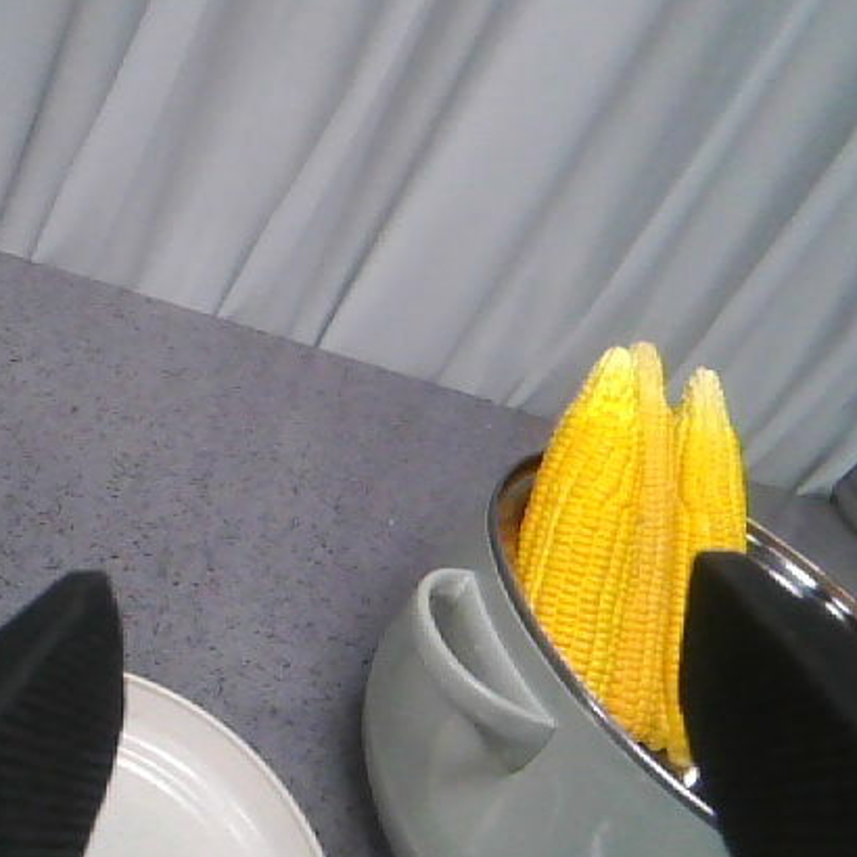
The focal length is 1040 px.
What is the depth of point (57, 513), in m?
0.508
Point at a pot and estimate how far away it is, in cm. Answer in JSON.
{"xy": [523, 805], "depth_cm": 35.7}
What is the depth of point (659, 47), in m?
0.749
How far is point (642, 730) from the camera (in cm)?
43.9
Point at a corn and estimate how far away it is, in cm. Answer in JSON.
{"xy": [580, 523], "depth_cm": 41.7}
